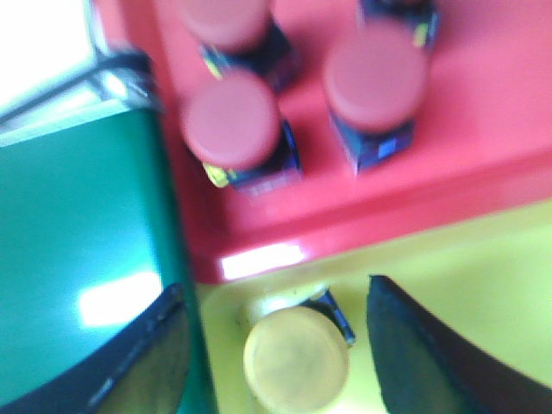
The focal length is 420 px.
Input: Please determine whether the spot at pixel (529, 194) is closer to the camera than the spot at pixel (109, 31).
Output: yes
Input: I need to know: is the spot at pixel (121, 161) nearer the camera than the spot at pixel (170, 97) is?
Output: yes
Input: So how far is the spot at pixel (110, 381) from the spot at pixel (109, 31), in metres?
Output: 0.216 m
